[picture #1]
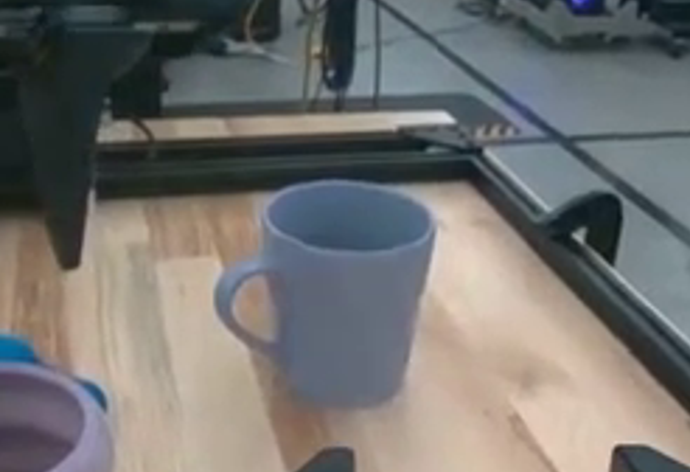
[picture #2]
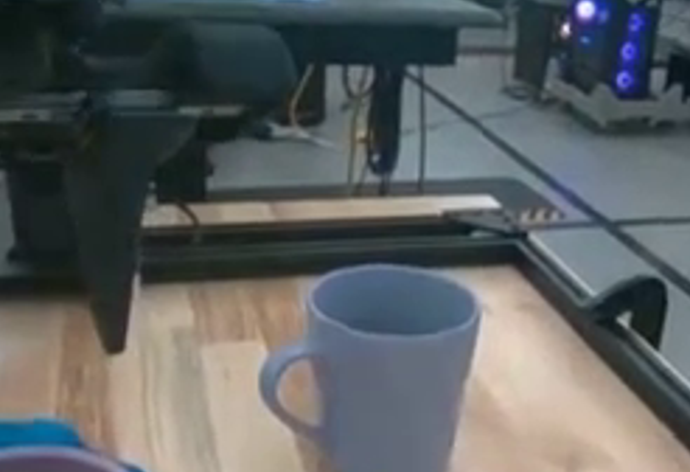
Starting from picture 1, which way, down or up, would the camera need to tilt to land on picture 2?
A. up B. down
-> A. up
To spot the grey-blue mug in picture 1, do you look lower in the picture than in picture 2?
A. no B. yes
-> A. no
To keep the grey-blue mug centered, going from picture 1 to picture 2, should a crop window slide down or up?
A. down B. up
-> A. down
